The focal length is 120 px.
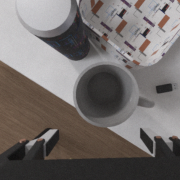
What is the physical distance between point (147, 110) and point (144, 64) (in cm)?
10.5

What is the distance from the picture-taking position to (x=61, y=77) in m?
0.246

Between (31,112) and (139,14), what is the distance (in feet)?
3.006

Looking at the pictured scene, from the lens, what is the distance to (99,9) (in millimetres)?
227

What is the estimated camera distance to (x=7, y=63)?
0.254 meters

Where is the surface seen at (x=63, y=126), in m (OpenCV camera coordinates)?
(-0.181, 0.258, 0.914)

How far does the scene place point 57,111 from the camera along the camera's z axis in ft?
2.986

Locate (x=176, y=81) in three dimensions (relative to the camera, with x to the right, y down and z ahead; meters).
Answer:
(0.169, -0.016, 0.226)

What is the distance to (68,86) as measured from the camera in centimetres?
24.6

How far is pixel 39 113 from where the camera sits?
92.4 cm

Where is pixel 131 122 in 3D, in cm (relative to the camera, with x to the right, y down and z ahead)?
(8.2, 6.5, 24.0)

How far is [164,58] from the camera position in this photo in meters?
0.225

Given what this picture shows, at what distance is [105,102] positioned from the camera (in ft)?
0.779

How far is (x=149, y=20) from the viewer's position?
0.220 metres
